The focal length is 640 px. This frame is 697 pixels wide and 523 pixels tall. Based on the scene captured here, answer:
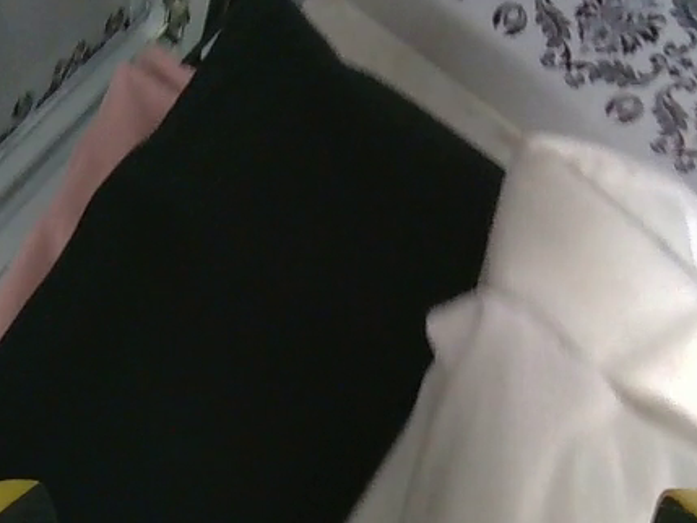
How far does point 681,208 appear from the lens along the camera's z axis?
0.15m

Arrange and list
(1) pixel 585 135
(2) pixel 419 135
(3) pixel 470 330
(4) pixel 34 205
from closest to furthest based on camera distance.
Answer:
1. (3) pixel 470 330
2. (2) pixel 419 135
3. (4) pixel 34 205
4. (1) pixel 585 135

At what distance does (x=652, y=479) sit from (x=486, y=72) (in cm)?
19.2

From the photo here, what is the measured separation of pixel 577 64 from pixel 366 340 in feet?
0.56

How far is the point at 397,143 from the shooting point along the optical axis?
16.0cm

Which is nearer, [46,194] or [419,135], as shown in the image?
[419,135]

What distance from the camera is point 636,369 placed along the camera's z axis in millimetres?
140

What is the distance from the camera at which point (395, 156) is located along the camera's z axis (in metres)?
0.16

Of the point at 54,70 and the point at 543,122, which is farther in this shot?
the point at 543,122

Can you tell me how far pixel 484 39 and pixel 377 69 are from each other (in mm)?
46

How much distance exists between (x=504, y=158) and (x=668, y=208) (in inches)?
5.65

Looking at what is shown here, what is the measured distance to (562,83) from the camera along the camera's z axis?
0.27 meters

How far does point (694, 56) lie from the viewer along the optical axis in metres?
0.23

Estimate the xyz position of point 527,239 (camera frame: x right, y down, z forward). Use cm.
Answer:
(3.8, -0.5, 13.6)

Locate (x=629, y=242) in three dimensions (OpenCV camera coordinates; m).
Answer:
(0.062, -0.004, 0.141)

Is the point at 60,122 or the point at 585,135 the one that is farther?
the point at 585,135

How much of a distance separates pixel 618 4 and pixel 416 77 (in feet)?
0.28

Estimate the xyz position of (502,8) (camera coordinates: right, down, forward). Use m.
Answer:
(0.060, -0.098, 0.252)

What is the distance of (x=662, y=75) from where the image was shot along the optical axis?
0.24 m

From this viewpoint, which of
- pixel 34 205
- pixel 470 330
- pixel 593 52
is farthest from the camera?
pixel 593 52

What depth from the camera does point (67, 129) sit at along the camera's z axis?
24.4 centimetres

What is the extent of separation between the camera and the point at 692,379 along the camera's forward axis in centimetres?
14.2

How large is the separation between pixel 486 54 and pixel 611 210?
15.0cm
